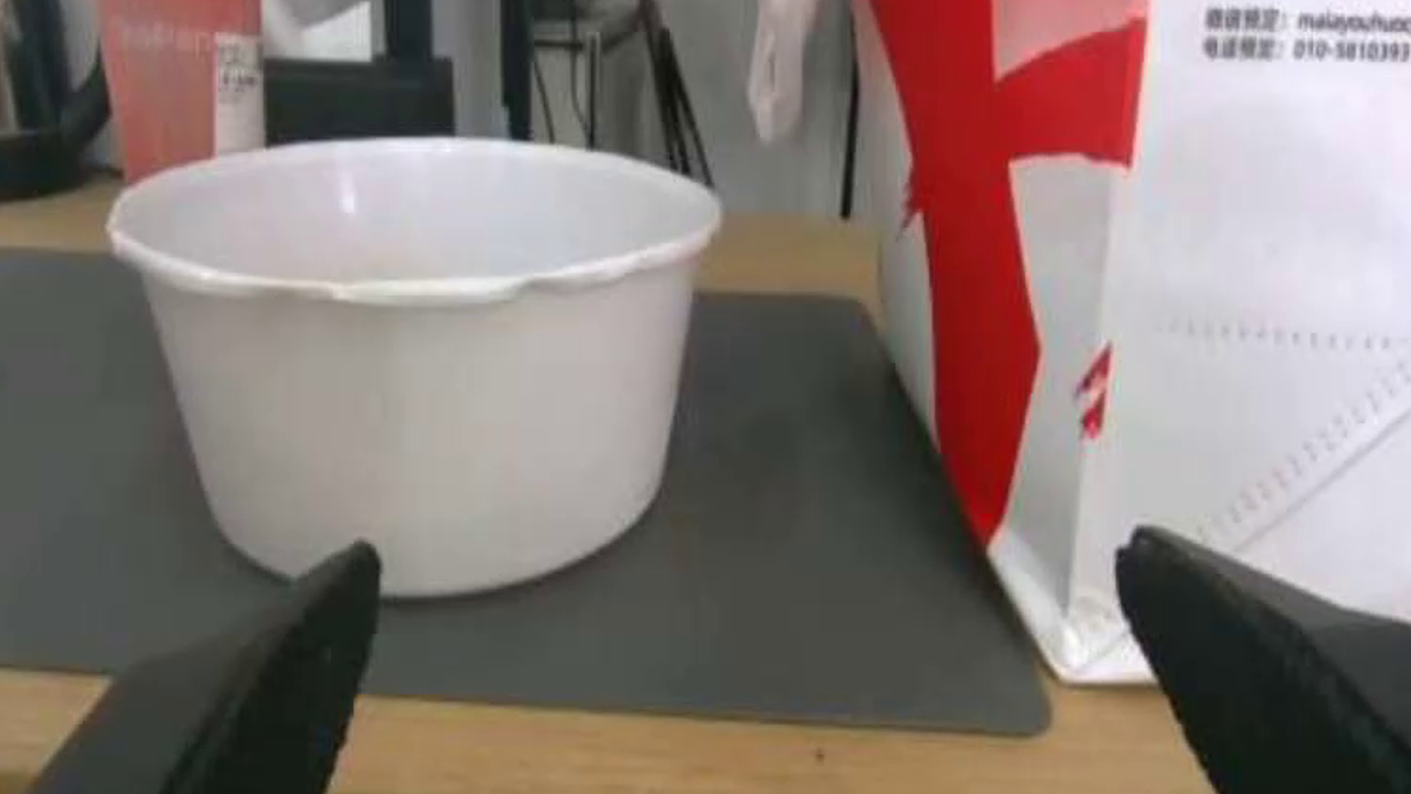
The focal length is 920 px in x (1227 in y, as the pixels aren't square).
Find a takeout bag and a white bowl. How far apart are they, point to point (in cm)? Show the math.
Takeout bag: at (1218, 57), depth ≈ 26.4 cm
White bowl: at (422, 333), depth ≈ 28.1 cm
Gap in the image plane ≈ 24.3 cm
Depth gap = 28.1 - 26.4 = 1.7 cm
Total distance = sqrt(gap in the image plane^2 + depth gap^2) = sqrt(24.3^2 + 1.7^2) = 24.4 cm
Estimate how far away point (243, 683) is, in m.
0.088
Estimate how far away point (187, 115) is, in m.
0.446
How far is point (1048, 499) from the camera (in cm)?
31.0
